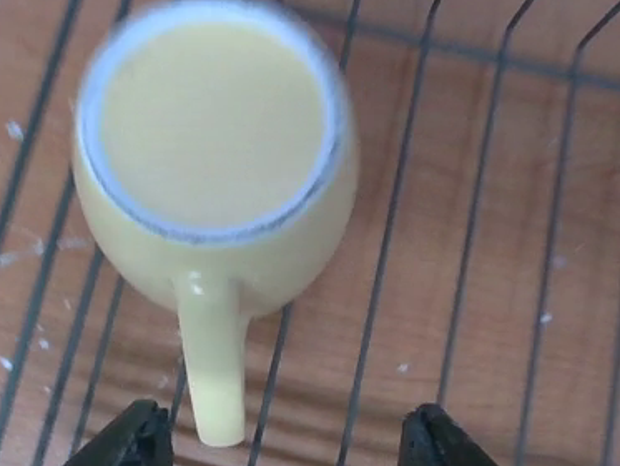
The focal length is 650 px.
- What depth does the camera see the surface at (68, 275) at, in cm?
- ~25.0 cm
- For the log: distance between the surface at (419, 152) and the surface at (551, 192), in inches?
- ~2.2 in
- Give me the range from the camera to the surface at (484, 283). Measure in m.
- ~0.260 m
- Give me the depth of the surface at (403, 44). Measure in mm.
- ~269 mm
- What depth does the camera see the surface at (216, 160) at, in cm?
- ~13.6 cm
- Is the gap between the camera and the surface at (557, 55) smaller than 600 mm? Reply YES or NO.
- YES
